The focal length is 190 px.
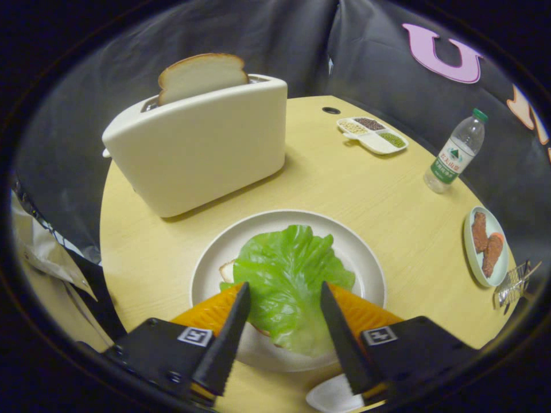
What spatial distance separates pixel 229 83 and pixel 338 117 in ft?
1.310

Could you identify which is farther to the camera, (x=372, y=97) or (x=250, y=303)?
(x=372, y=97)

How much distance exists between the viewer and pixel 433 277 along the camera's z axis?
0.611 feet

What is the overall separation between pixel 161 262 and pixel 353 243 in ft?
0.814

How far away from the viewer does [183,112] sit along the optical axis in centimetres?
13.1

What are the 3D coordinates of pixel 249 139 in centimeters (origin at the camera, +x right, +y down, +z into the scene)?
(-3.0, -8.8, 20.2)

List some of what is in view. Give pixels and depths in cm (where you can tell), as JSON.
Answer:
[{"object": "toaster", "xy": [201, 155], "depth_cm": 18.2}, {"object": "leafy greens", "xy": [287, 269], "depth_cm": 14.3}, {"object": "bottle", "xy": [454, 154]}, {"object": "dish", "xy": [485, 246]}, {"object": "slice", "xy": [201, 76]}, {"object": "table", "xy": [356, 189], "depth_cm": 28.8}]

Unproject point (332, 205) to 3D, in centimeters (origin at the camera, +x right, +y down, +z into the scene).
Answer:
(8.4, -0.2, 26.9)

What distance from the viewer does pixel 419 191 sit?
284mm

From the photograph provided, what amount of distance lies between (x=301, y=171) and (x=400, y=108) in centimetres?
52.3

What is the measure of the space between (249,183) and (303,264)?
16.5 centimetres

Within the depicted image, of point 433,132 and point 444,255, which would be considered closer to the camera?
point 444,255

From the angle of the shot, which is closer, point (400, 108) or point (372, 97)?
point (400, 108)

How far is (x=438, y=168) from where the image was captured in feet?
0.827

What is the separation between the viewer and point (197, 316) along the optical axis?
85 mm

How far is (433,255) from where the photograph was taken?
20.8cm

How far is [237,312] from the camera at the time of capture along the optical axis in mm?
96

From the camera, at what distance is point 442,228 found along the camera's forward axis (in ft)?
0.769
